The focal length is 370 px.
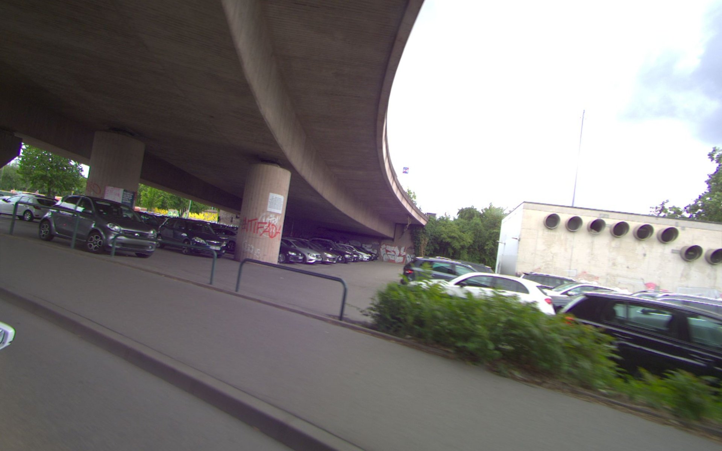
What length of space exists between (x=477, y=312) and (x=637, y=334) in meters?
2.75

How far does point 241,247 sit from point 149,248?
544 centimetres

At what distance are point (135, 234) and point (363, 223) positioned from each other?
90.7 feet

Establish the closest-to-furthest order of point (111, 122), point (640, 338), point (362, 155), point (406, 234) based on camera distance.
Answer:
point (640, 338), point (111, 122), point (362, 155), point (406, 234)

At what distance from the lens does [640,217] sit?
26.8 metres

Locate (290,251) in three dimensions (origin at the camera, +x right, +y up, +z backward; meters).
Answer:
(-4.24, -0.88, -21.70)

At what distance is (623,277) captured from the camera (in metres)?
26.8

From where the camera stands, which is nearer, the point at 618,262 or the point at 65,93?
the point at 65,93

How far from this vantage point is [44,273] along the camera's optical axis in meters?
6.55

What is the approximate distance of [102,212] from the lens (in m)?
10.7

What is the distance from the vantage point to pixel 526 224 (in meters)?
28.6

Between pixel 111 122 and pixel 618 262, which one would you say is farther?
pixel 618 262

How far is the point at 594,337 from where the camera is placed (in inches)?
183

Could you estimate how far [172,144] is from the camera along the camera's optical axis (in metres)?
18.4

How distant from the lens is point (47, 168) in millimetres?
37901

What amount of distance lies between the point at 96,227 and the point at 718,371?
528 inches

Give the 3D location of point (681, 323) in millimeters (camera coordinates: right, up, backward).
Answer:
(4583, -1224, -5341)

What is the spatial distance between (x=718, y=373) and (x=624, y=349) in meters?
1.02

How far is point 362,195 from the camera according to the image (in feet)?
109

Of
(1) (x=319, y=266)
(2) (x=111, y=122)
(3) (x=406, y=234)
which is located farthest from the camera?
(3) (x=406, y=234)

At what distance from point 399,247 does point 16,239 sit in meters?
42.3

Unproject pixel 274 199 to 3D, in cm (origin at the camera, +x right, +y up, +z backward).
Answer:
(-401, 159, -1686)

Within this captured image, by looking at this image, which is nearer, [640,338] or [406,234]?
[640,338]
